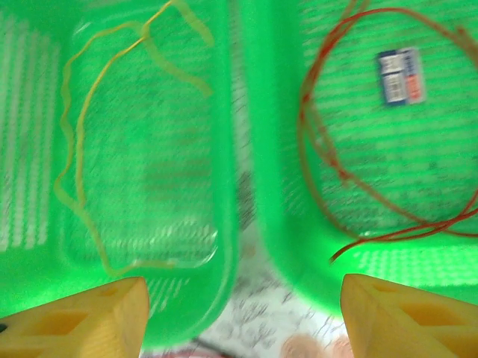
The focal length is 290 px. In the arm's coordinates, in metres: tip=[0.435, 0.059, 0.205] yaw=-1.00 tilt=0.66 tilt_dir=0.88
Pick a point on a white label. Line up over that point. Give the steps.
White label: at (398, 77)
Spot straight below the gripper: (278, 262)
Error right in the picture ≈ 0.109 m
Error up in the picture ≈ 0.156 m
Picture right, in the arm's axes = (cos(yaw), sin(yaw)) = (cos(-1.00), sin(-1.00)) = (0.540, -0.841)
Picture up, in the arm's axes = (-sin(yaw), cos(yaw)) = (0.841, 0.540)
Move = error right × picture right + error up × picture up = 0.109 × (0.540, -0.841) + 0.156 × (0.841, 0.540) = (0.190, -0.007) m
Goal = tip + move = (0.435, 0.059) + (0.190, -0.007) = (0.625, 0.052) m
Length of the move = √(0.190² + (-0.007)²) = 0.190 m
Lined up before the move (within 0.02 m)? 0.190 ≥ 0.02, so no
